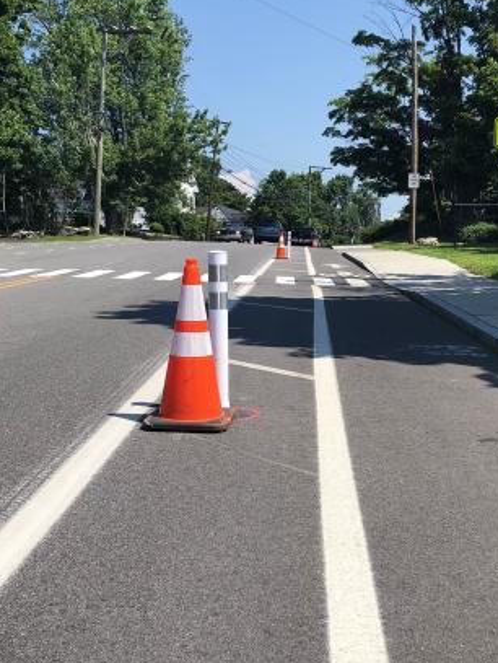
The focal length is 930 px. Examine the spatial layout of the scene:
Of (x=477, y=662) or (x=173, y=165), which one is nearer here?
(x=477, y=662)

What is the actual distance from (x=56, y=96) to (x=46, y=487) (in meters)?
51.1

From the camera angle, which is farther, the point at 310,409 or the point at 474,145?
the point at 474,145

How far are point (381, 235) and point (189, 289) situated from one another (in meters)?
53.3

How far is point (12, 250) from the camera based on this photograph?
1283 inches

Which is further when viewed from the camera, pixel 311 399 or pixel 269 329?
pixel 269 329

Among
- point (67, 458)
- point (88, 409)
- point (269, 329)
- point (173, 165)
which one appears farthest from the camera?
point (173, 165)

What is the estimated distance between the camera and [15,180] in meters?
57.5

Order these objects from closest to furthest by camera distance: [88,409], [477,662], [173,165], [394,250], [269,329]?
1. [477,662]
2. [88,409]
3. [269,329]
4. [394,250]
5. [173,165]

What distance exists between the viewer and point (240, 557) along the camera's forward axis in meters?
3.94

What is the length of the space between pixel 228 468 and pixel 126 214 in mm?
57471

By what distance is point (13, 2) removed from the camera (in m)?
45.5

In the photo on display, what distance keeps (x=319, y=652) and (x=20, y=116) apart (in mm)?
45816

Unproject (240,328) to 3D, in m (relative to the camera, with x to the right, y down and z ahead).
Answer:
(-0.11, -0.04, 11.74)

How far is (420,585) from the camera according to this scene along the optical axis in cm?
367

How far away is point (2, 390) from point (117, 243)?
3576cm

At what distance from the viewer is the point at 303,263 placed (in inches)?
1184

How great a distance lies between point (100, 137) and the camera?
49139 millimetres

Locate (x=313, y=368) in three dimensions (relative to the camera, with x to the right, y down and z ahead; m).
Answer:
(0.62, 0.36, 8.85)

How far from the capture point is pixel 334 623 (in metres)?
3.33

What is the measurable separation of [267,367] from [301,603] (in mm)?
5371

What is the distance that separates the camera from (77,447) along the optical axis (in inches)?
225

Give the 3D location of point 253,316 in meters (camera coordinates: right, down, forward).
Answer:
(0.06, -0.21, 13.06)
